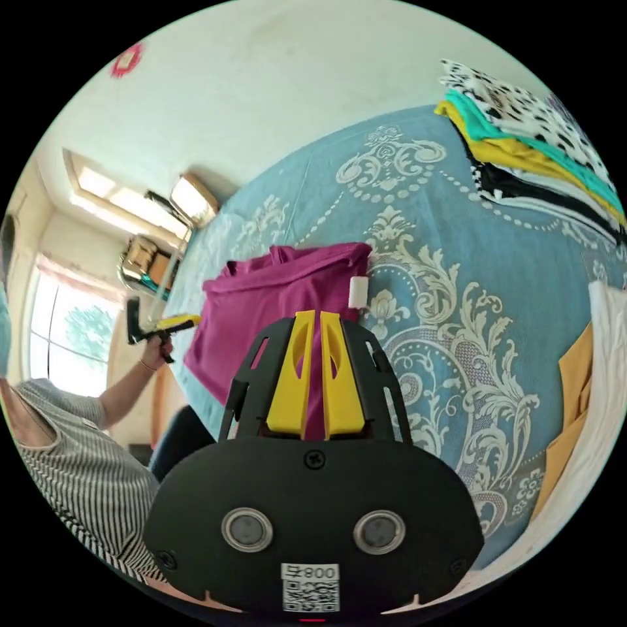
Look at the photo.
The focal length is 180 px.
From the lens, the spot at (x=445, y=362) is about 15 centimeters away.
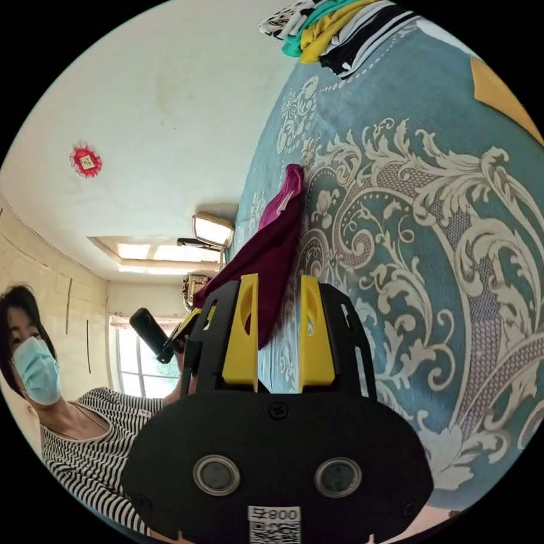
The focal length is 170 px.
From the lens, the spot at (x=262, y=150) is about 59 centimeters away.
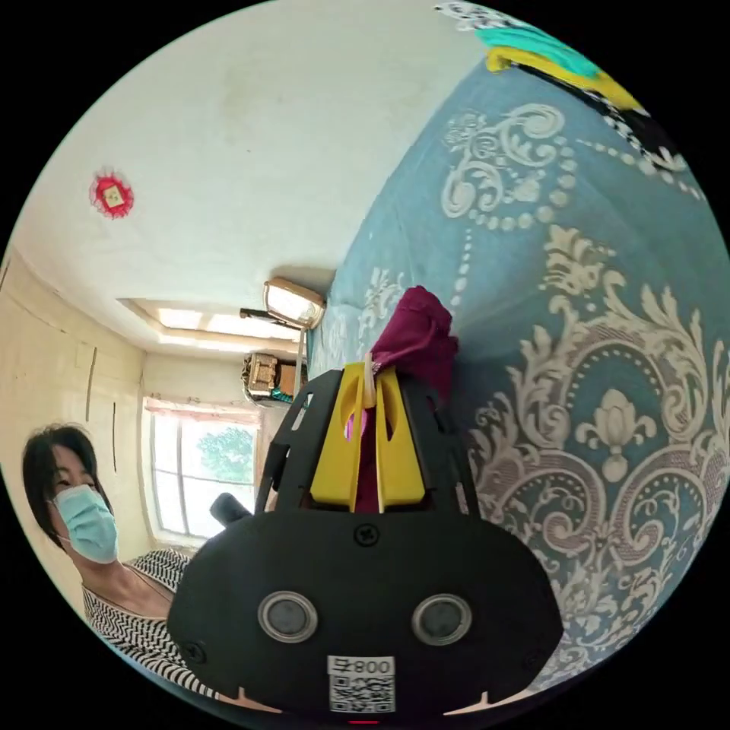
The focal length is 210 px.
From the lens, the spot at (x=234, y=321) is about 179 centimeters away.
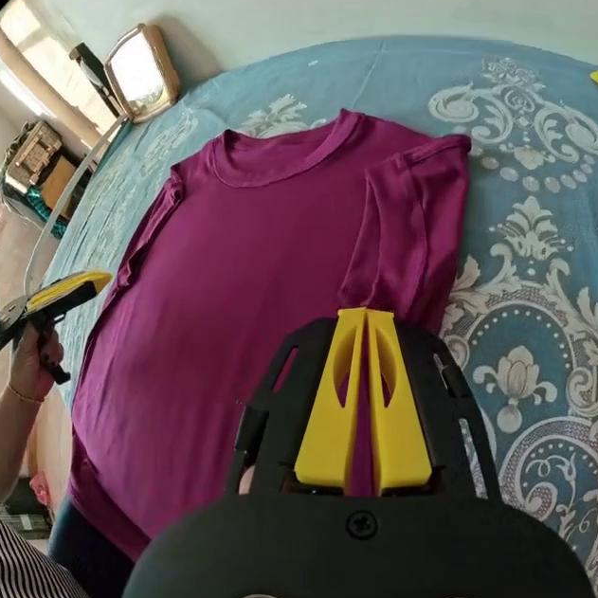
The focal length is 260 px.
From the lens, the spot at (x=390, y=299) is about 19 centimeters away.
